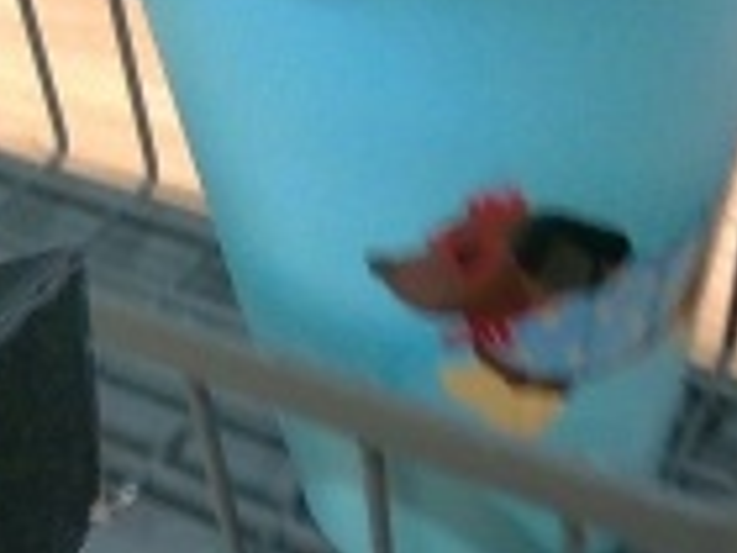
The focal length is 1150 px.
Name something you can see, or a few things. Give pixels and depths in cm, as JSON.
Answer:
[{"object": "teal cup", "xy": [476, 160], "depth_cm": 11.4}]

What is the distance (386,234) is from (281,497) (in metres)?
0.109

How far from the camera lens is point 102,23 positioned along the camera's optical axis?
43.1cm

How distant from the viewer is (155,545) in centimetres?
22.1

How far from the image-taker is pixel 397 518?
164mm

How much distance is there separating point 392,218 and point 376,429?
2.9 cm

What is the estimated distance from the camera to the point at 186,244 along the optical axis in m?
0.266

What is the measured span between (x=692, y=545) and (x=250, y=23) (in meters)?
0.071

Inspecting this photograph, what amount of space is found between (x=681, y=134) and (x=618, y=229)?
12 mm

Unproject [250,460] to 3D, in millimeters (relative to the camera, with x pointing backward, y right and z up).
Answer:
(-228, -23, -36)

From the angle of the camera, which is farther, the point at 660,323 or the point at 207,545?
the point at 207,545

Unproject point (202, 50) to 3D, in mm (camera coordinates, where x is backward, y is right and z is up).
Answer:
(-121, -17, 24)

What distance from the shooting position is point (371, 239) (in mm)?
125

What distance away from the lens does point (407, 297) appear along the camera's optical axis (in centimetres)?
12.9

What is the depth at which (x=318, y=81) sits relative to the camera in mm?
112

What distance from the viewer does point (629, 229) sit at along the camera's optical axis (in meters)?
0.125
